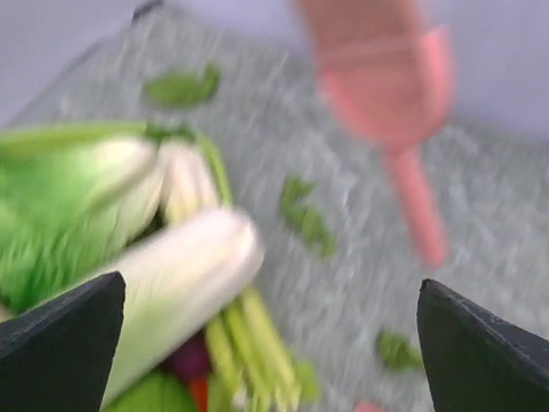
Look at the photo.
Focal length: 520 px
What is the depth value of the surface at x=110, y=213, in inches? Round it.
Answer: The camera is 17in from the surface at x=110, y=213.
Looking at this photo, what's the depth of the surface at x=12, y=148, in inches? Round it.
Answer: The depth is 21in.
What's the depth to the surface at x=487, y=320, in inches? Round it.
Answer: Looks like 4in.
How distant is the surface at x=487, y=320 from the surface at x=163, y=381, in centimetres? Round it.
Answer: It comes to 32cm.
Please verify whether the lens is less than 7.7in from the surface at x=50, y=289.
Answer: no
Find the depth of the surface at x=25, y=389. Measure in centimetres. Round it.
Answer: Around 10cm.
